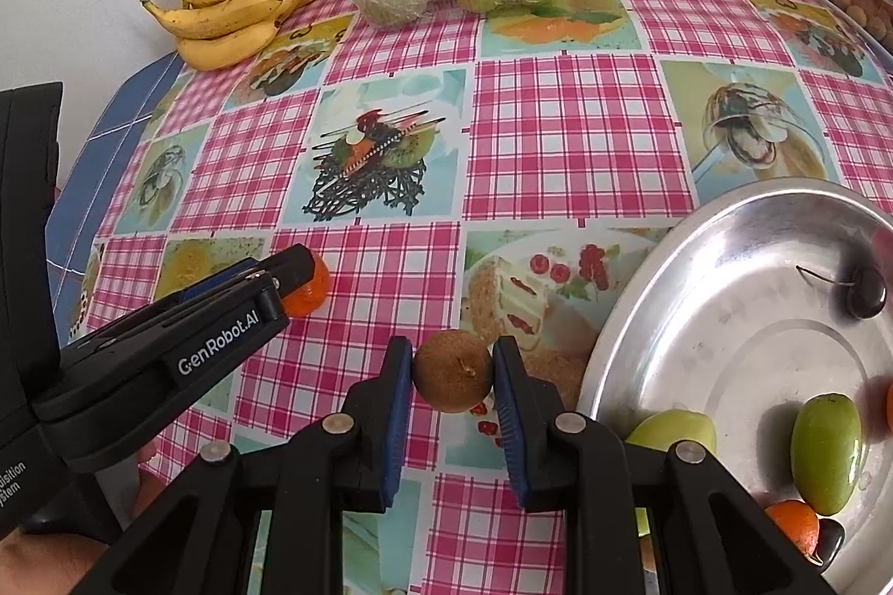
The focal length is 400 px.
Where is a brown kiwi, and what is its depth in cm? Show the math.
Location: (453, 370)
Edge pixels: (452, 329), (452, 412)
Apparent size = 412 - 329 = 83 px
True size ≈ 2.5 cm
Depth = focal length · true size / apparent size = 400 · 2.5 / 83 = 12.0 cm
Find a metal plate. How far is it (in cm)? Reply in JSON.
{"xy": [744, 254], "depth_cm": 15.3}
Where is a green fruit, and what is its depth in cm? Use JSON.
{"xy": [672, 431], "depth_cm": 11.7}
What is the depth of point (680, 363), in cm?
15.0
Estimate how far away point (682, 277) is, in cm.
14.8
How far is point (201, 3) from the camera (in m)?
0.32
